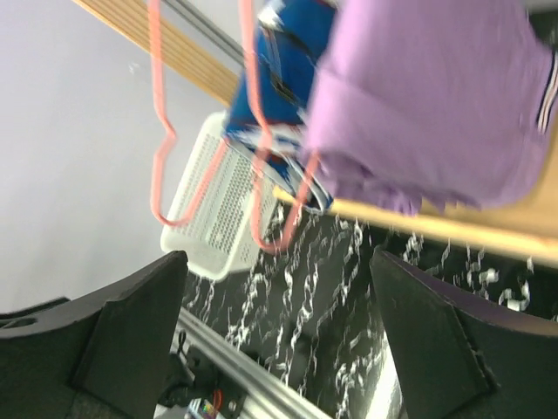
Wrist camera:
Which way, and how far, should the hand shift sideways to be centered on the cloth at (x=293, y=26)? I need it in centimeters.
About 1.3 cm to the right, I think.
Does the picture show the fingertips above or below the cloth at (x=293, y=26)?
In the picture, the fingertips are below the cloth at (x=293, y=26).
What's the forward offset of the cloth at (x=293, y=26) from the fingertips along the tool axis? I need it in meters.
0.255 m or so.
